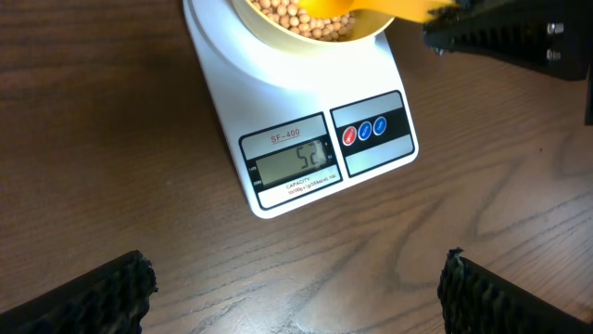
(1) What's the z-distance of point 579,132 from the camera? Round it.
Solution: 13 in or so.
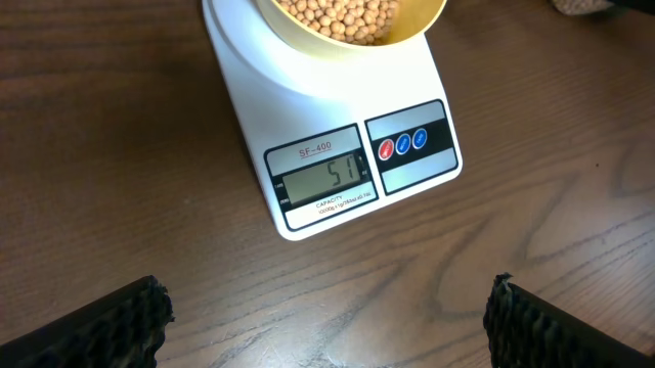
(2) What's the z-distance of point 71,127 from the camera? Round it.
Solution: 8 in or so.
